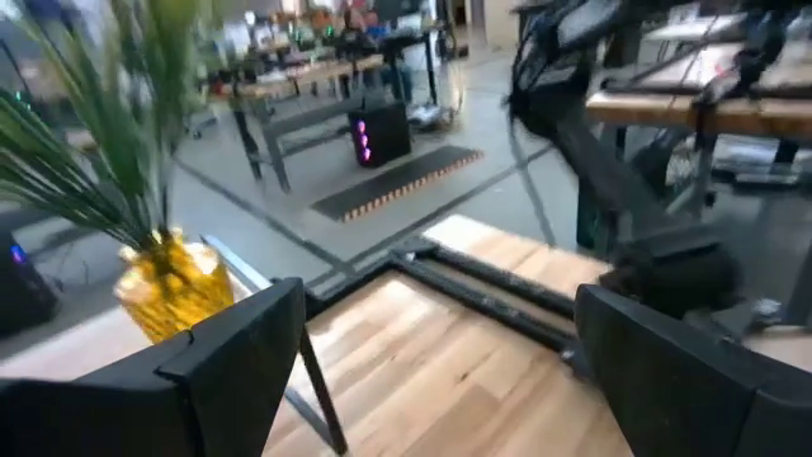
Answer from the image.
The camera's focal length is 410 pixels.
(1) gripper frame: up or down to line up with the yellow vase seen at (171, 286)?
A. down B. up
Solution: A
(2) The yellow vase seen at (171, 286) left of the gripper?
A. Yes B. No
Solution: A
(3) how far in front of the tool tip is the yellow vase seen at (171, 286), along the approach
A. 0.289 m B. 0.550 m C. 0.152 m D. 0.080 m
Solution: C
